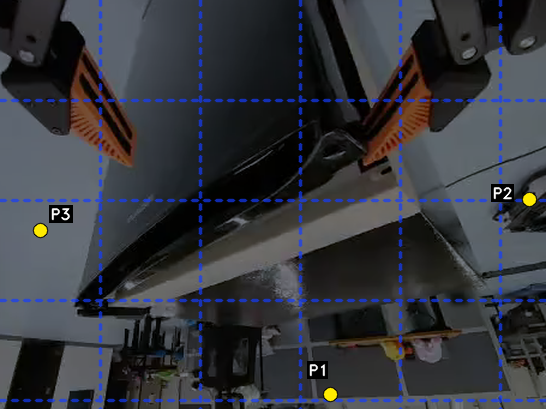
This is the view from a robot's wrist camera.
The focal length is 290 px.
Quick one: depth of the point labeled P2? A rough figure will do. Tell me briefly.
I'd estimate 172 cm.
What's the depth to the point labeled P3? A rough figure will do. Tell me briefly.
Its depth is about 177 cm.
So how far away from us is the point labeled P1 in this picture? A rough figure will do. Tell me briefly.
271 cm or so.
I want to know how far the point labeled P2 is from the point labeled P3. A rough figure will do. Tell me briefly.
The distance is about 300 cm.
